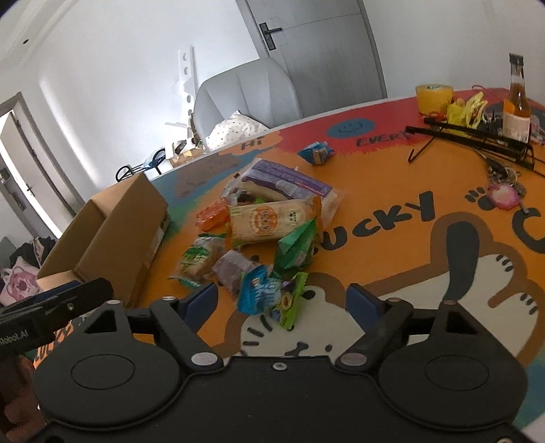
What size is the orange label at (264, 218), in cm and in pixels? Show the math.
Real size ~ 3.1 cm
Opposite edges: (264, 205), (264, 234)
Apparent size = 234 - 205 = 29 px
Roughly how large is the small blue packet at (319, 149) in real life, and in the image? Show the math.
Real size ~ 4.0 cm
Opposite edges: (307, 161), (327, 143)
Apparent size = sqrt((327 - 307)**2 + (161 - 143)**2) = 27 px
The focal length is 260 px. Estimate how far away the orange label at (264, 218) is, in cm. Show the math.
Depth = focal length * real size / apparent size = 260 * 3.1 / 29 = 27.8 cm
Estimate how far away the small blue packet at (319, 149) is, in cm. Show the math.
Depth = focal length * real size / apparent size = 260 * 4.0 / 27 = 38.5 cm
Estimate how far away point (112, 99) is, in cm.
177.6
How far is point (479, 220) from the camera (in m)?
0.20
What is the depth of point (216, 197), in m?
0.42
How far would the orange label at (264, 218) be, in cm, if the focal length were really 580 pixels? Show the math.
Depth = focal length * real size / apparent size = 580 * 3.1 / 29 = 62.0 cm
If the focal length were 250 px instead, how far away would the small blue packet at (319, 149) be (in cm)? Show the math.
Depth = focal length * real size / apparent size = 250 * 4.0 / 27 = 37.0 cm
